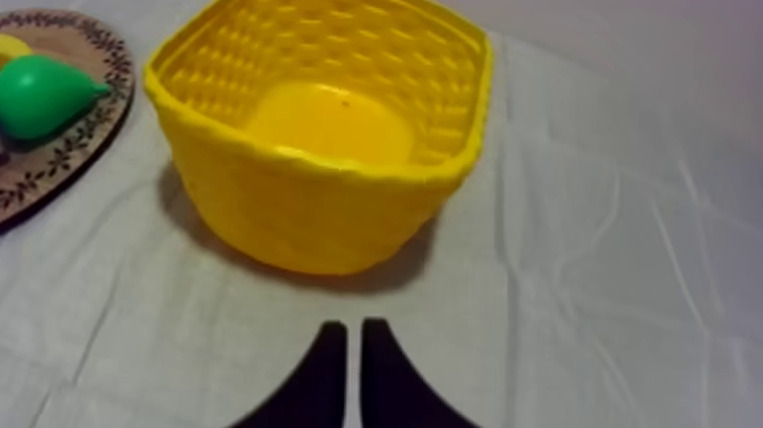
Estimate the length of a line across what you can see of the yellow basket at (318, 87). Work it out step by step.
Actual size ≈ 15.9 cm
Opposite edges: (165, 133), (481, 133)
Size in the image = 481 - 165 = 316 px
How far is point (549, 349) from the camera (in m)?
0.31
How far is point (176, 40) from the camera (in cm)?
25.3
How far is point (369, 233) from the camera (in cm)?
26.3
